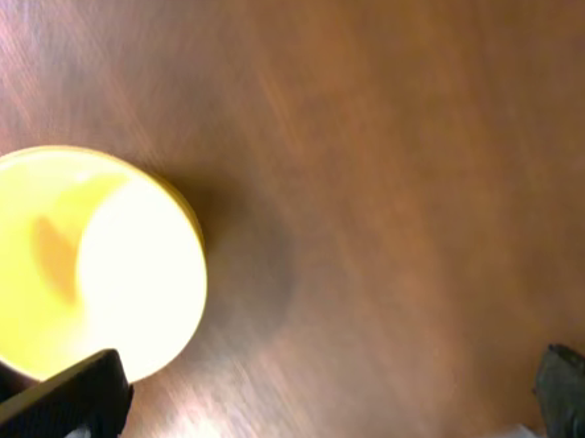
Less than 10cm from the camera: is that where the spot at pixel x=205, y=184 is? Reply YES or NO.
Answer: NO
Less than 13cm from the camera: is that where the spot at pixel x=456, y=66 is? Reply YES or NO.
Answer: NO
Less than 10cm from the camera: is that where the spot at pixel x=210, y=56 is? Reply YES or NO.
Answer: NO
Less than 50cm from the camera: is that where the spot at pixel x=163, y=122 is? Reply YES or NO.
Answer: YES
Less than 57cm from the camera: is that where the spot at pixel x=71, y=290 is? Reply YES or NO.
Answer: YES
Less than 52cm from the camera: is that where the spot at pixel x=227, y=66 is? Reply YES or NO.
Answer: YES
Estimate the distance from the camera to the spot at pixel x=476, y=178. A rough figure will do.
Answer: 24cm
